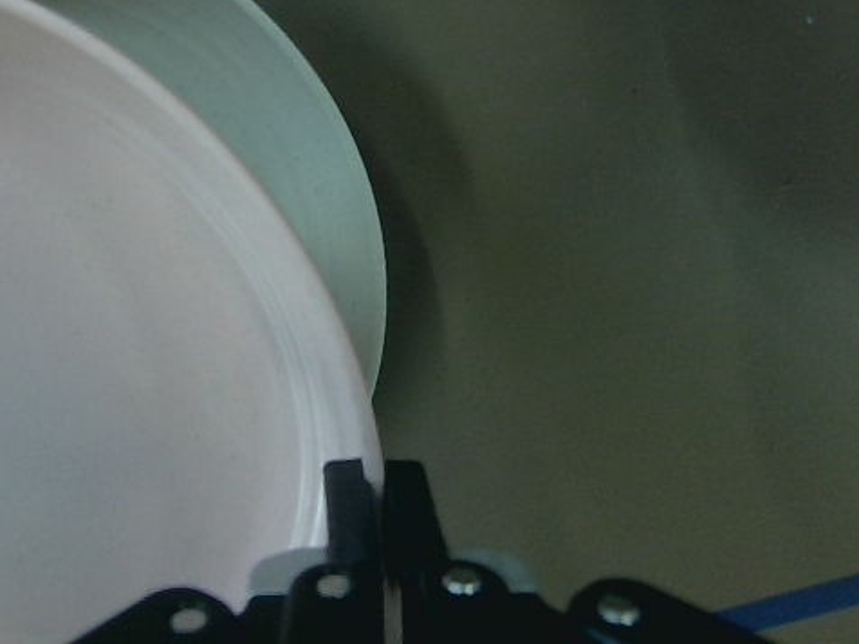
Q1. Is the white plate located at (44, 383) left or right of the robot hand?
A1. Left.

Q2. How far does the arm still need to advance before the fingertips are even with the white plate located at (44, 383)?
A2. Roughly 0.9 in.

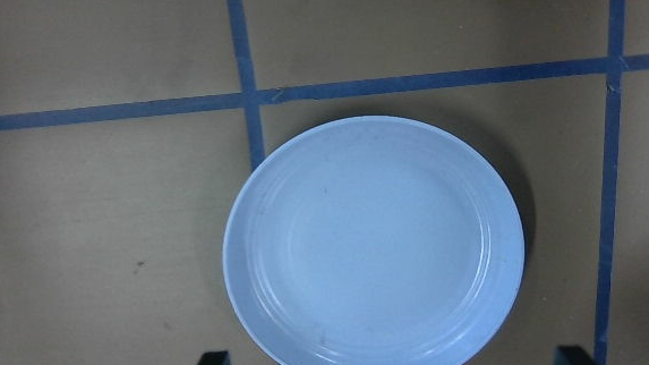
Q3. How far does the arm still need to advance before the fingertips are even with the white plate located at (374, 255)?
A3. Roughly 8.3 in.

